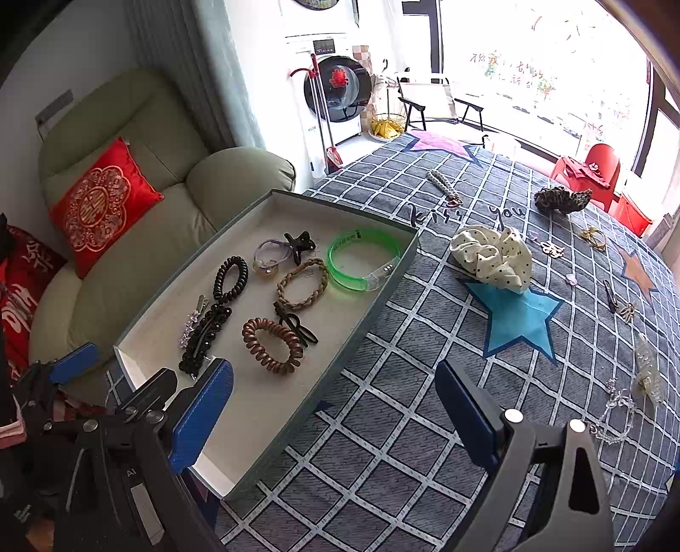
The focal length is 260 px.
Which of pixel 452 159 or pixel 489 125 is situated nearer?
pixel 452 159

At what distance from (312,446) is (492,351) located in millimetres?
173

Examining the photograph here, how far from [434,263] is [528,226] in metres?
0.178

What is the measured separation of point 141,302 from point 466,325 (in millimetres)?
607

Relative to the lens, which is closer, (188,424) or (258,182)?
(188,424)

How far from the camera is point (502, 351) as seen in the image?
0.642 ft

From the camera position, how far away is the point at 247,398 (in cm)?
20.0

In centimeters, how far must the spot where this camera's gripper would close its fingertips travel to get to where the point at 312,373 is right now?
8.7

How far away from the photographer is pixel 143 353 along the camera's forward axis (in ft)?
0.779

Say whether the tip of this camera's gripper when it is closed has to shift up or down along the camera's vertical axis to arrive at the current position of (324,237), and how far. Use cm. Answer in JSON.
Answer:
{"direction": "up", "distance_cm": 9.8}

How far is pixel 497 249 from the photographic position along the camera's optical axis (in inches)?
8.53

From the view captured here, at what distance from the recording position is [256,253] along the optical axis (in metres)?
0.292

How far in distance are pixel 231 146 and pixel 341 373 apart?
95.3 cm

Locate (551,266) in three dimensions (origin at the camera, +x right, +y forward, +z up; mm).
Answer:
(273, 241, 31)

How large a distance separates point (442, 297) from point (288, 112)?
1105 mm

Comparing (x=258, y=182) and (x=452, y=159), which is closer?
(x=452, y=159)

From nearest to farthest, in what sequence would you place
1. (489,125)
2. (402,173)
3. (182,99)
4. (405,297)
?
(405,297), (402,173), (182,99), (489,125)

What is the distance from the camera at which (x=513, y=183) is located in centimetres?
35.5

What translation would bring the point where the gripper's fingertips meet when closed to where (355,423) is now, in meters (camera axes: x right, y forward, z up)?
(0.016, 0.052, -0.065)

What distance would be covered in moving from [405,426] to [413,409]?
0.015m

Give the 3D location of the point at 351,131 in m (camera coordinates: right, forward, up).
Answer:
(0.145, 1.724, 1.205)

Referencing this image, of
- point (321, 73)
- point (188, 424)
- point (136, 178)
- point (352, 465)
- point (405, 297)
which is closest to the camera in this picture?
point (188, 424)

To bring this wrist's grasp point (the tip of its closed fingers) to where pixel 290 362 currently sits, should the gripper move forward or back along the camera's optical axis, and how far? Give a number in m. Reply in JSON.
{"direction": "forward", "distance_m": 0.075}

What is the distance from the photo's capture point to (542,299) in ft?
0.714

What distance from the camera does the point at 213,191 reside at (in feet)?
1.837

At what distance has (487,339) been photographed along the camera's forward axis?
205 mm

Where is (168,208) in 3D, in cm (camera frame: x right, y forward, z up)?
(-45.8, 60.0, 22.8)
